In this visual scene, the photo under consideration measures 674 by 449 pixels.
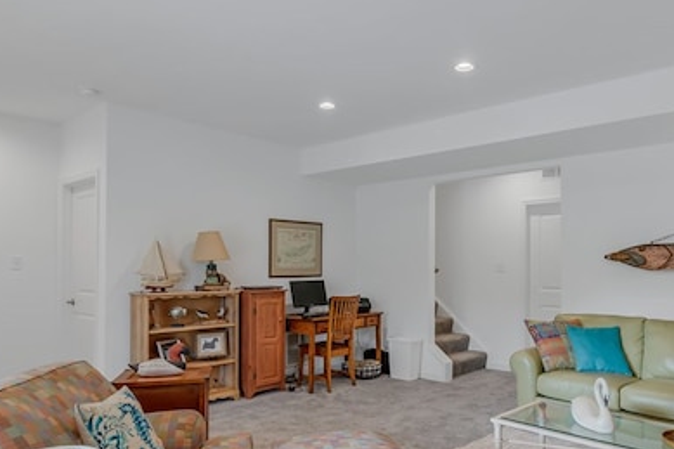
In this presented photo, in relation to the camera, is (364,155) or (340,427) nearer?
(340,427)

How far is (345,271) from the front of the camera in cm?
630

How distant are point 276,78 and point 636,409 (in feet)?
10.6

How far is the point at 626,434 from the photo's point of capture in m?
2.35

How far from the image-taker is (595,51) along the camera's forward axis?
307cm

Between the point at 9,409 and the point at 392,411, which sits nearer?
the point at 9,409

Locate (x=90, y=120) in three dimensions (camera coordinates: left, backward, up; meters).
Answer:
(2.07, -4.77, 0.86)

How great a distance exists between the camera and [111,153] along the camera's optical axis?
14.8 ft

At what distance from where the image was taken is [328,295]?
6018 millimetres

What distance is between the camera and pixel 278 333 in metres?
5.03

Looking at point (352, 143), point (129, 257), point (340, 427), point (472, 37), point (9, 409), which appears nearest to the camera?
point (9, 409)

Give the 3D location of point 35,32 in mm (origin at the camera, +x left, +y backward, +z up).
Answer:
(1686, -3258, 1067)

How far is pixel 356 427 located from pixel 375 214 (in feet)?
9.77

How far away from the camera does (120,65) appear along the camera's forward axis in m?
3.69

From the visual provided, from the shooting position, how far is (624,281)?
4.16 m

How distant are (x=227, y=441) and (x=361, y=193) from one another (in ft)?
14.8

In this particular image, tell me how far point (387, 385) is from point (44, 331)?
3.28m

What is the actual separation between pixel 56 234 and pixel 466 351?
4591 millimetres

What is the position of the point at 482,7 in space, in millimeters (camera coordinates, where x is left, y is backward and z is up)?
(-748, -2686, 1087)

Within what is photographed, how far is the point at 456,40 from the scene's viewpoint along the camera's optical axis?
3.06 m

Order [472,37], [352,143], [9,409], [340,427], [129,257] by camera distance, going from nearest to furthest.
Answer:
[9,409]
[472,37]
[340,427]
[129,257]
[352,143]

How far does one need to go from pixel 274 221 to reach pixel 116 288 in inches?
68.1

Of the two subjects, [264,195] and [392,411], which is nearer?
[392,411]
